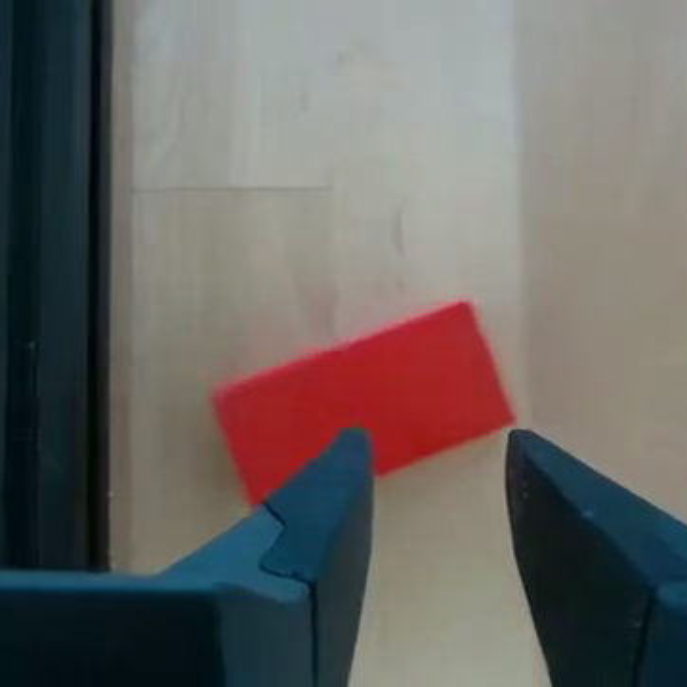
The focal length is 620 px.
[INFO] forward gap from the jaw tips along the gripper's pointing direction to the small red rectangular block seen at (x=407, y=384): 2.8 centimeters.
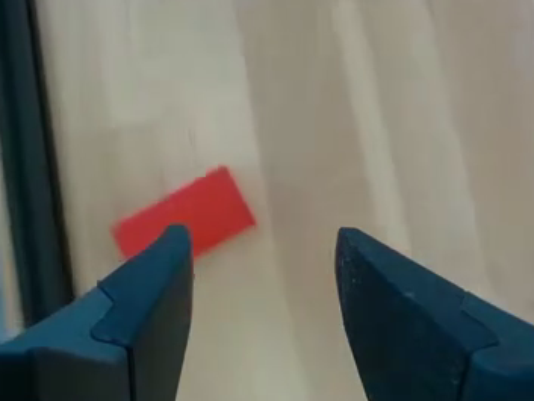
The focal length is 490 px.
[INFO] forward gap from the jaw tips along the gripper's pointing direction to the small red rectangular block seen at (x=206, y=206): 10.6 centimeters.
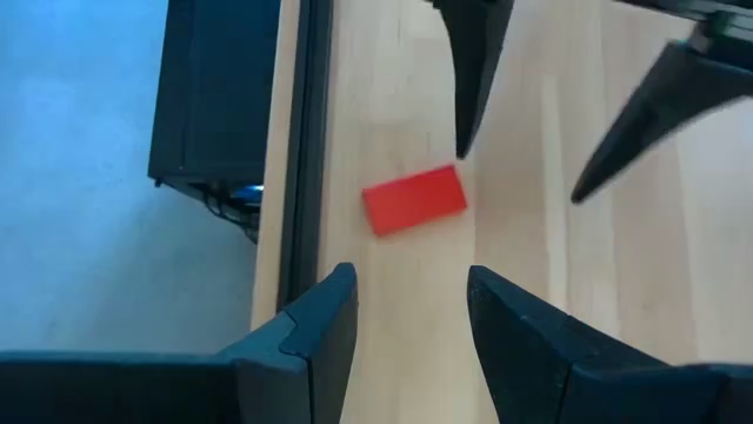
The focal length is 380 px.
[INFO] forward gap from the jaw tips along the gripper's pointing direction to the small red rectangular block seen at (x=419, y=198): 12.7 centimeters.
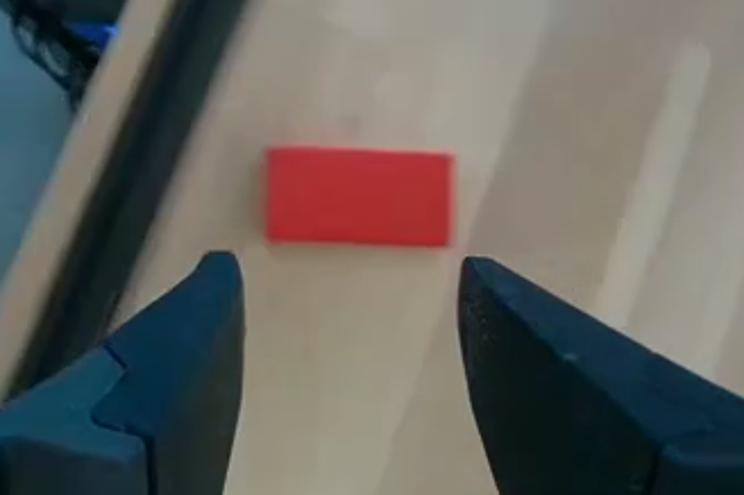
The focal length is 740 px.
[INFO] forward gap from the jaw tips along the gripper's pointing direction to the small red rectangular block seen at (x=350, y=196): 12.0 centimeters.
